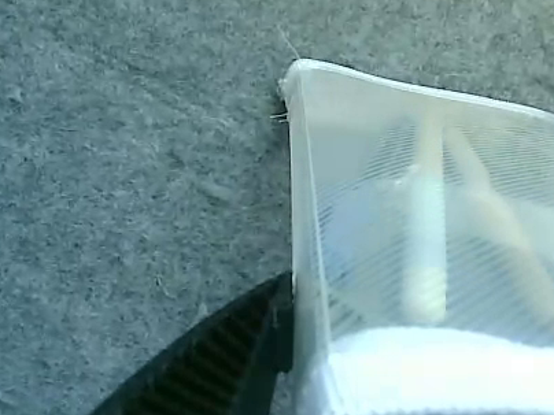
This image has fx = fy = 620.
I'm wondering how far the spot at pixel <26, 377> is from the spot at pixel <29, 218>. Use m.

0.069

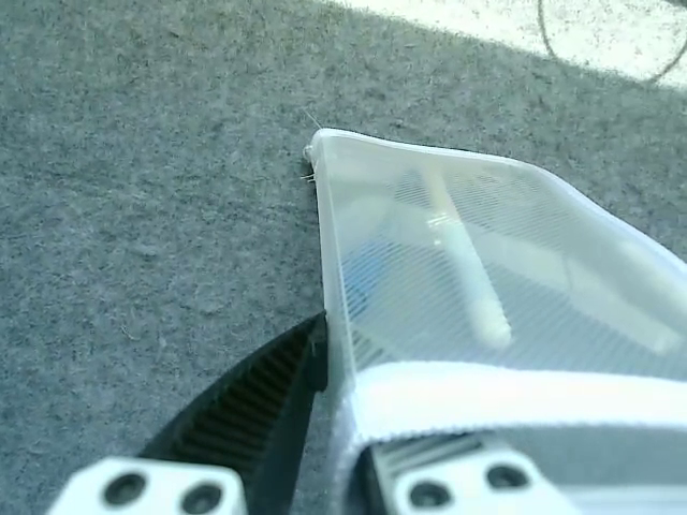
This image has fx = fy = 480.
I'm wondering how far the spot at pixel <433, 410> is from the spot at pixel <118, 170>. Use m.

0.242

